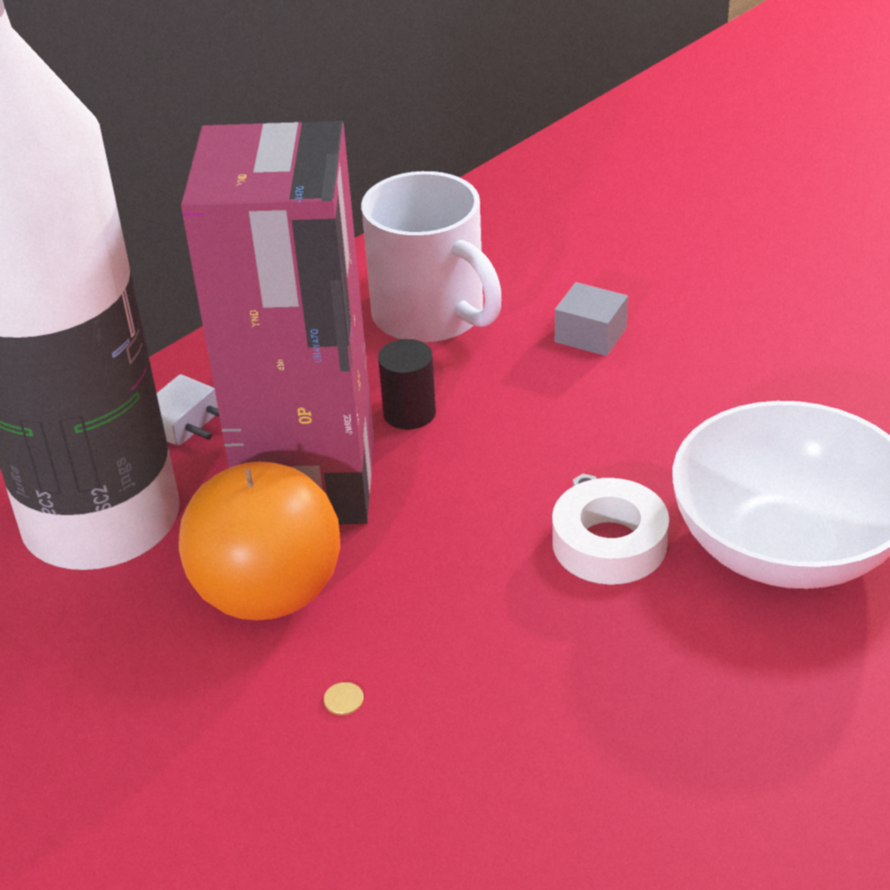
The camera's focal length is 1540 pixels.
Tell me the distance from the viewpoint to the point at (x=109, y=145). 126.7 cm
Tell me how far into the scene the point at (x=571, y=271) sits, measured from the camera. 101.2 cm
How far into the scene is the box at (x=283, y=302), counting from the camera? 74.1 cm
